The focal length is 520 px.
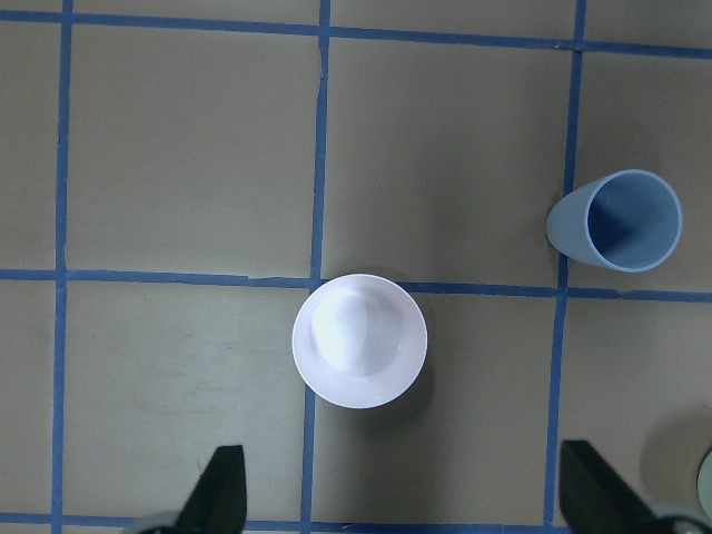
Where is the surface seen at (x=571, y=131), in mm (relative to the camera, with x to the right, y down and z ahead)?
(195, -127, 493)

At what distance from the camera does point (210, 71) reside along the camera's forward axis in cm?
47.9

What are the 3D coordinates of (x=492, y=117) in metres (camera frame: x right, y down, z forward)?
(0.120, -0.140, 0.490)

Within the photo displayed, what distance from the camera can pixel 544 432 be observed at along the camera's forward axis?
1.676 ft

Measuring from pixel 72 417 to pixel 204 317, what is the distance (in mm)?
159

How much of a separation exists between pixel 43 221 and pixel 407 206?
1.118ft

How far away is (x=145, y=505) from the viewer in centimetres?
50.3

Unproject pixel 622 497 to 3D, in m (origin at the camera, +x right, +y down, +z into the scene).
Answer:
(0.055, 0.050, 0.112)

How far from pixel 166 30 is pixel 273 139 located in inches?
5.39

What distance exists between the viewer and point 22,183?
48.1 cm

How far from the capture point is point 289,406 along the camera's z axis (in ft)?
1.64

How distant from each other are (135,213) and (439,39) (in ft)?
1.07

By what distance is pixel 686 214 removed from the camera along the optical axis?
50.3cm

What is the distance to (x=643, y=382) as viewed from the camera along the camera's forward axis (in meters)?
0.51

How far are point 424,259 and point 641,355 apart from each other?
0.23 meters

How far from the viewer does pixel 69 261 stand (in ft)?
1.60

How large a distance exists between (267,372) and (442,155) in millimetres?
265

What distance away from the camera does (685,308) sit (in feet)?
1.67
